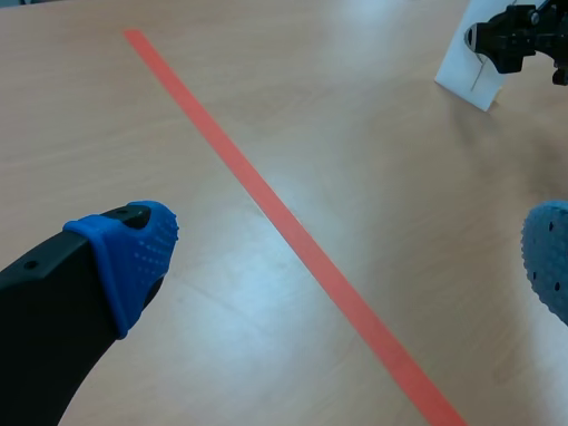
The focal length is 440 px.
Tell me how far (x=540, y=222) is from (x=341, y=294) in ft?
0.754

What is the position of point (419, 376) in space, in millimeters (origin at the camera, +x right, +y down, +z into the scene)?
(91, 110, 290)

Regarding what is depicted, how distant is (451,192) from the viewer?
0.410 metres

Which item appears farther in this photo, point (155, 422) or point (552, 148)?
point (552, 148)

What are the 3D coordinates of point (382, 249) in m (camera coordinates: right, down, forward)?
(0.081, 0.030, 0.356)

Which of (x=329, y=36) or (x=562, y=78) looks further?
(x=329, y=36)

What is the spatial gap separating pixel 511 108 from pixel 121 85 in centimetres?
45.3

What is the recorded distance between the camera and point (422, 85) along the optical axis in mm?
528

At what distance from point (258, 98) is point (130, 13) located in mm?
223

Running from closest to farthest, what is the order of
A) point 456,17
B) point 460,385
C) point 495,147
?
point 460,385, point 495,147, point 456,17

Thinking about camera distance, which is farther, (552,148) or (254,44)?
(254,44)

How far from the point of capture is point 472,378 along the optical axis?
0.959ft

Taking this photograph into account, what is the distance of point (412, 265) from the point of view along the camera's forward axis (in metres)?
0.349

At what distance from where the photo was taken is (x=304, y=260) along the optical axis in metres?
0.341

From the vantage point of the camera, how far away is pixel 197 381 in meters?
0.275

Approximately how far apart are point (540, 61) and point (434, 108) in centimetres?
25.5

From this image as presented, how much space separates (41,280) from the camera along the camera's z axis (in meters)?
0.075

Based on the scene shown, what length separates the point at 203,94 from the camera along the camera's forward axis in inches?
18.19

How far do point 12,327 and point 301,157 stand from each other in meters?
0.358

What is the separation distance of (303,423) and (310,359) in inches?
1.56

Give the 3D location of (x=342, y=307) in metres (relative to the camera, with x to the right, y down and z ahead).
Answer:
(0.043, 0.068, 0.318)

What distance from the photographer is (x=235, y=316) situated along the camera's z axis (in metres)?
0.305

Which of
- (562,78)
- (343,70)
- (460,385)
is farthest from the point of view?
(343,70)
